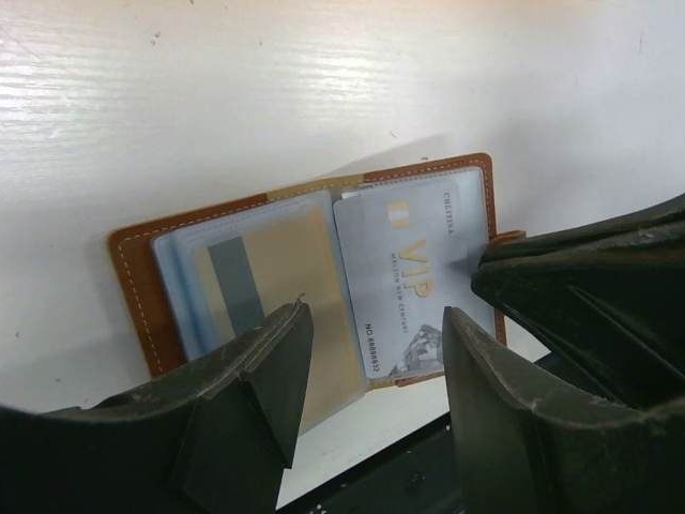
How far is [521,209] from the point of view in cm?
27.5

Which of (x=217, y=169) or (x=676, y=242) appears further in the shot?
(x=217, y=169)

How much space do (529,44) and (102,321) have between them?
0.256 m

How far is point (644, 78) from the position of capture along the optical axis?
34.0cm

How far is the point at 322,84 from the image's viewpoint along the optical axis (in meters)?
0.192

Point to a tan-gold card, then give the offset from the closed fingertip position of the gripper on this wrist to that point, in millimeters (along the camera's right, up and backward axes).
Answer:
(272, 273), offset (-37, 12, -32)

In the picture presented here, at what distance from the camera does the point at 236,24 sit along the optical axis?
0.559 ft

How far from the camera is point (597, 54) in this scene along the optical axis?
0.299m

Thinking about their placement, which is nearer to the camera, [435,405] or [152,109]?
[152,109]

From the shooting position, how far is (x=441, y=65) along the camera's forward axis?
22.6cm

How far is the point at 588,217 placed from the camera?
1.048ft

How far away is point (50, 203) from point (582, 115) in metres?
0.303

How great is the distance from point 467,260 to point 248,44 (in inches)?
4.84

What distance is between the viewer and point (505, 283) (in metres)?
0.171

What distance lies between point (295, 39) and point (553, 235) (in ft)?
0.418

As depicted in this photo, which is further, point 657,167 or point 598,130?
point 657,167

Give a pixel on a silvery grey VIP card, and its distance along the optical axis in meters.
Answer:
[408,268], 0.201 meters

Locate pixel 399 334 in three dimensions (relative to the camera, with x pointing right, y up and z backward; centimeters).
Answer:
(2.6, -3.5, -20.9)

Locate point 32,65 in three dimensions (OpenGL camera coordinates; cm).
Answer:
(-8.8, 5.5, -14.2)
